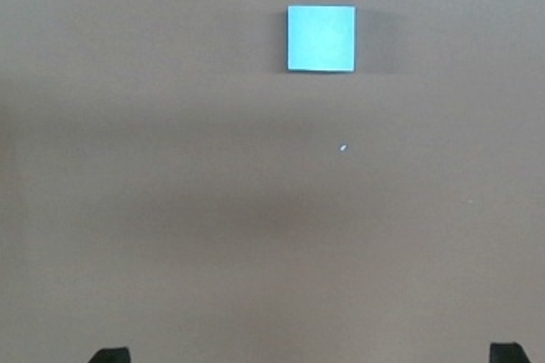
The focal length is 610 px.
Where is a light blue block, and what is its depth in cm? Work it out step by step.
Position in the image: (321, 30)
Endpoints: (288, 38), (354, 38)
Span in the image = 354 − 288 = 66 px
Actual span ≈ 6.0 cm
Depth = focal length × actual span / span in the image = 610 × 6.0 / 66 = 55.5 cm
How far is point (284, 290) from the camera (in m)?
0.664
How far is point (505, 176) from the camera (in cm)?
63.5
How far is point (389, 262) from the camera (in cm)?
65.5
